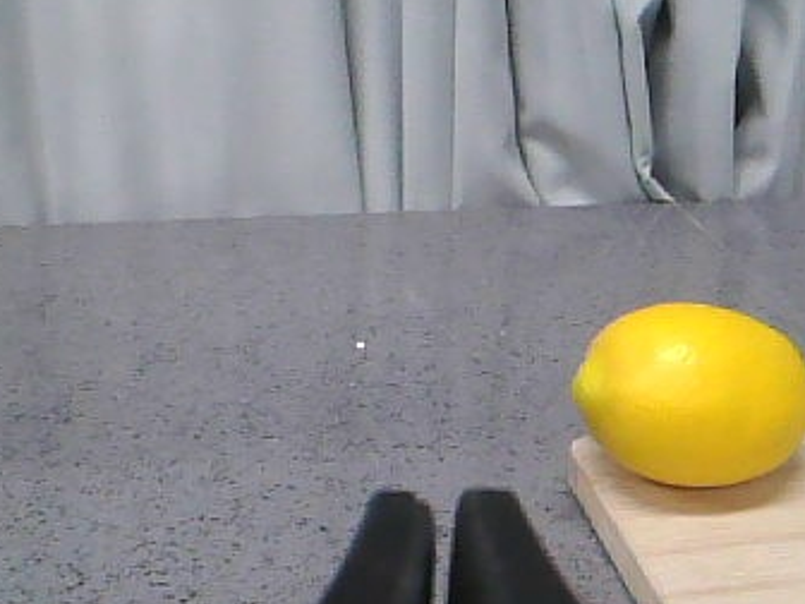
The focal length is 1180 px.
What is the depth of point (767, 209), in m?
0.780
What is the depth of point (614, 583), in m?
0.398
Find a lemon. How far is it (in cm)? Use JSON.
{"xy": [695, 394], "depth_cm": 38.5}
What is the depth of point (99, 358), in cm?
56.0
